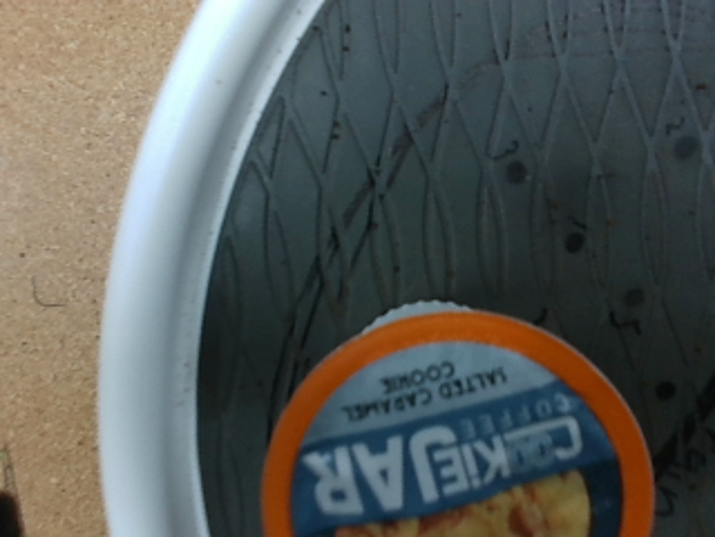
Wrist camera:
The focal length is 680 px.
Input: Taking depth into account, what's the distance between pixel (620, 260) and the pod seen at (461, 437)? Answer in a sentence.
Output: Taking depth into account, pixel (620, 260) and the pod seen at (461, 437) are 5.9cm apart.
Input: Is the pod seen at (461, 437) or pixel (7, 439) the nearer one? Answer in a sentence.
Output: Between the pod seen at (461, 437) and pixel (7, 439), the one that comes first in depth is the pod seen at (461, 437).
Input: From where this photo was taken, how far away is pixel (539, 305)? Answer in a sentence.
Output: The camera is separated from pixel (539, 305) by 13.0cm.
